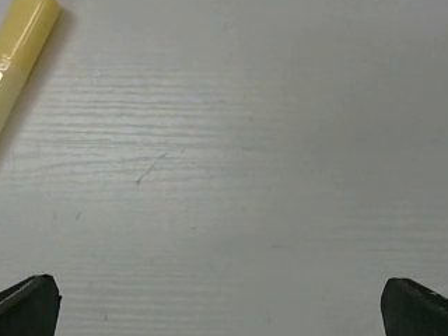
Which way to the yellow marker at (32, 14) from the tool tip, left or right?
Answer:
left
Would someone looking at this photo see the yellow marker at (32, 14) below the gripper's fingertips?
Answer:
no
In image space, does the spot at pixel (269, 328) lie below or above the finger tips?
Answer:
below
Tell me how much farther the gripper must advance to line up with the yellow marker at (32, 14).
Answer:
17.1 cm
